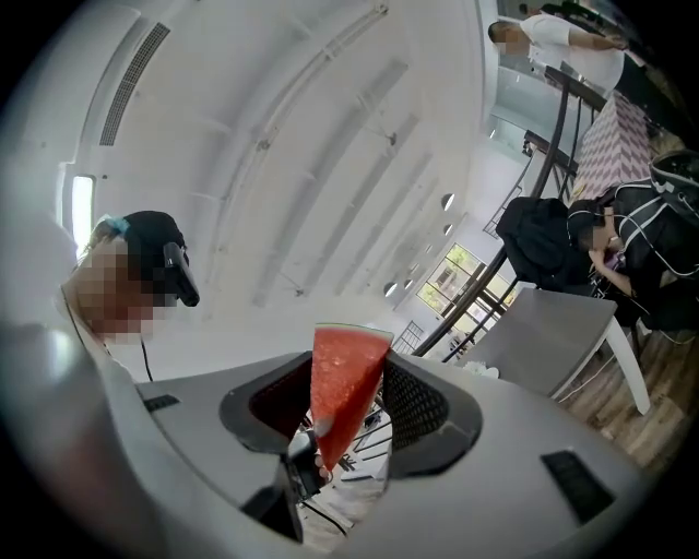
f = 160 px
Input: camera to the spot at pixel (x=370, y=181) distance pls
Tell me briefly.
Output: It's 11.1 ft away.
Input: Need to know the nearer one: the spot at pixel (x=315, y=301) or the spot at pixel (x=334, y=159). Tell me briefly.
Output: It looks like the spot at pixel (x=334, y=159) is nearer.
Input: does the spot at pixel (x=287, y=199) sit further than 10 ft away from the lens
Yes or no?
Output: No.
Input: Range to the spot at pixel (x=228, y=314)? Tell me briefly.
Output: Approximately 8.7 ft.
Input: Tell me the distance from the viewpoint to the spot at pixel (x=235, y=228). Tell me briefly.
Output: The camera is 6.2 ft from the spot at pixel (x=235, y=228).
